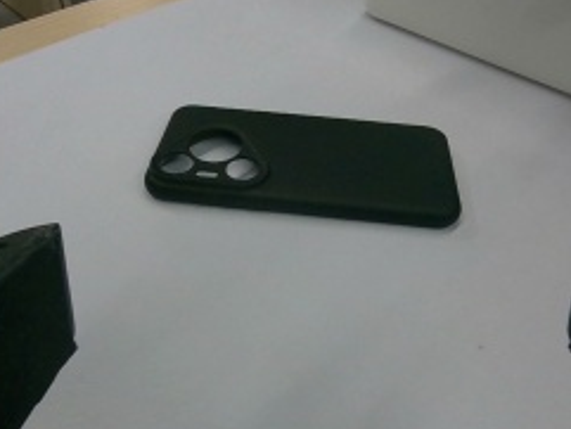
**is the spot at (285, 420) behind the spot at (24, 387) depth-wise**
yes

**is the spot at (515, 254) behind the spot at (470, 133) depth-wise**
no

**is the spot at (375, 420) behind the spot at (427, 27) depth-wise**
no

